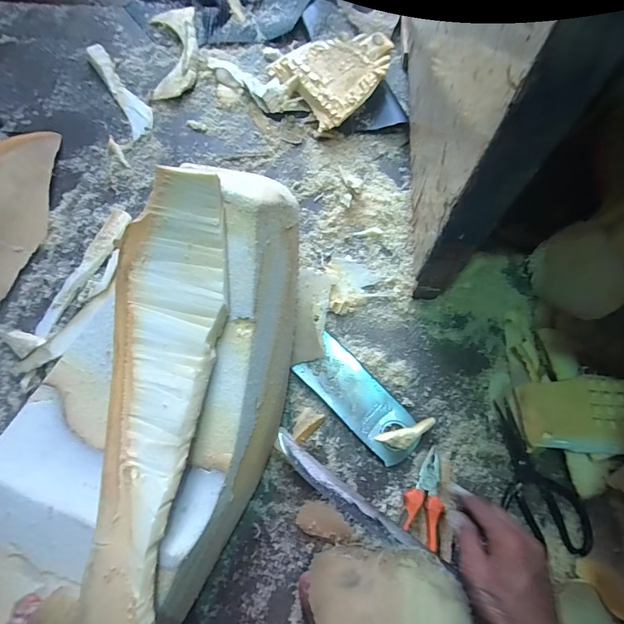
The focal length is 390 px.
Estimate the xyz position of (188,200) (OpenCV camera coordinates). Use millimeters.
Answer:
(-130, -117, 411)

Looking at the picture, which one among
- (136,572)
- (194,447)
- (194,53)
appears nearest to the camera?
(136,572)

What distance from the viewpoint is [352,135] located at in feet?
2.21

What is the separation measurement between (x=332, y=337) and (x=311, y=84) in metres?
0.43

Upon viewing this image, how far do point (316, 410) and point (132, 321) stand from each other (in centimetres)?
26.1

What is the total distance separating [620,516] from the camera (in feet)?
1.61

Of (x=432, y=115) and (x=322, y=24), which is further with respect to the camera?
(x=322, y=24)

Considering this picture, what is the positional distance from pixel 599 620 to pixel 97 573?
1.776 feet

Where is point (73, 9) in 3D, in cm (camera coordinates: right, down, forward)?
(-45.8, -58.1, 75.3)

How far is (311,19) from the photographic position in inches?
28.57

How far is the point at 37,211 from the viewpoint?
59.8 cm

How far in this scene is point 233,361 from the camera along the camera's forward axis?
417mm

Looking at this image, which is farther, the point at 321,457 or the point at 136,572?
the point at 321,457

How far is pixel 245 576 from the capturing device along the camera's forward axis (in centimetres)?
47.2

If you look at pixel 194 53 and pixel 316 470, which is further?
pixel 194 53

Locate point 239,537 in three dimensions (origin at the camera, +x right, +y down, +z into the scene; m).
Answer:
(-0.089, 0.279, 0.485)

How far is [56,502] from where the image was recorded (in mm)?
371

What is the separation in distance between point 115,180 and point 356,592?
0.68 metres

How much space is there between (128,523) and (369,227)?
49.6cm

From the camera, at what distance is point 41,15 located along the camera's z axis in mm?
742

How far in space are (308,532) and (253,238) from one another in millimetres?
363

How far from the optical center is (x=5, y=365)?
537 mm

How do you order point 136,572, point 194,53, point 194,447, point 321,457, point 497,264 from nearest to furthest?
1. point 136,572
2. point 194,447
3. point 321,457
4. point 497,264
5. point 194,53
